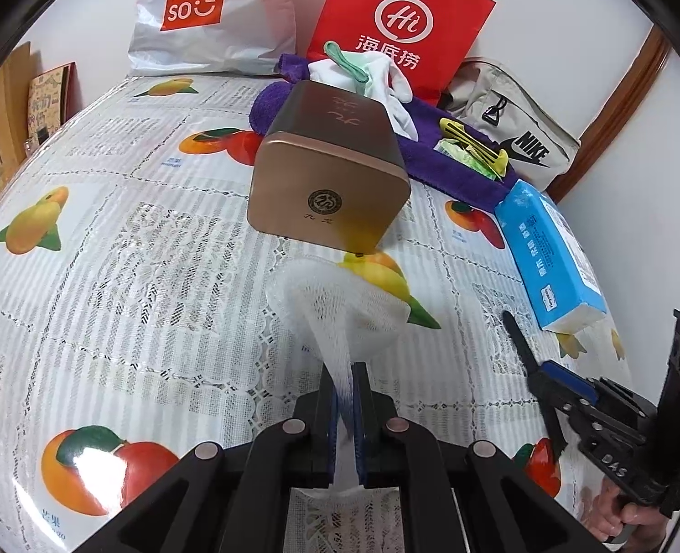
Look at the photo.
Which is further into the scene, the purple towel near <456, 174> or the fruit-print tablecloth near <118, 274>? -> The purple towel.
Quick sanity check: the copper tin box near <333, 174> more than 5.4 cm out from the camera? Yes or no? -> Yes.
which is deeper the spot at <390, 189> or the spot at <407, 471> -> The spot at <390, 189>.
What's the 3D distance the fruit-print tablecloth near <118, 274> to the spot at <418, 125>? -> 41.9 cm.
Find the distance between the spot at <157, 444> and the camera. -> 8.1 cm.
